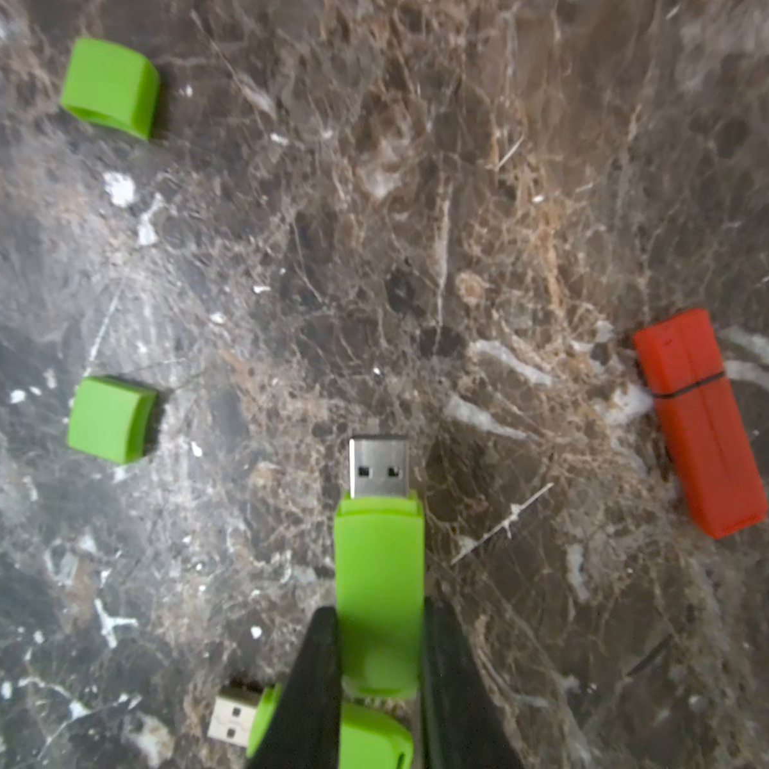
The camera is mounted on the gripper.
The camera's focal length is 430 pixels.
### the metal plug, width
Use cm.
I'd say 1.2 centimeters.

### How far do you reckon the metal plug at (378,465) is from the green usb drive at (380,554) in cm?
About 1.7 centimeters apart.

